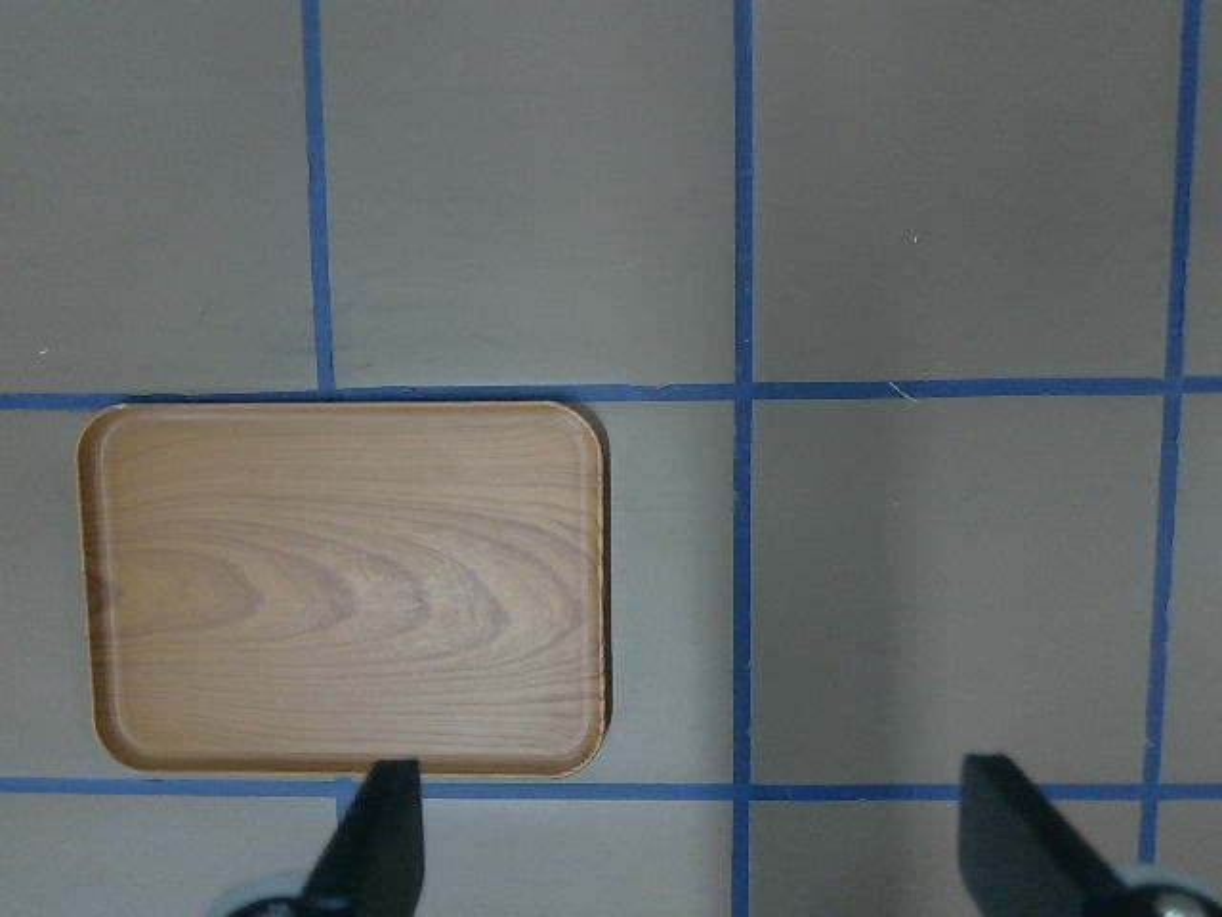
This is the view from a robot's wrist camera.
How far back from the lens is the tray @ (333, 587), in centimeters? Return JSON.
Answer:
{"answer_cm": 53.2}
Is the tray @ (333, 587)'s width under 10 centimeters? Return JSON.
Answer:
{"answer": false}
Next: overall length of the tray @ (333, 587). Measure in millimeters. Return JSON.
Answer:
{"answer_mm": 313}
